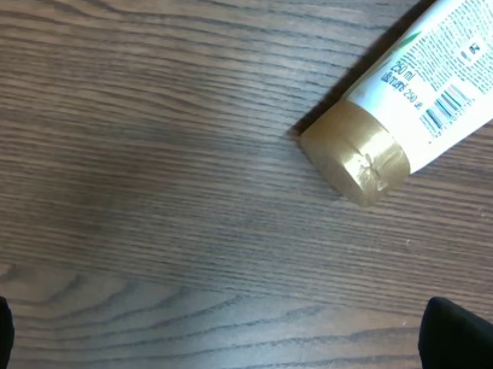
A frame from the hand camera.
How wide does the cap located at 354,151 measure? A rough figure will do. 0.05 metres
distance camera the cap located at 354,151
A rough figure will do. 0.17 metres
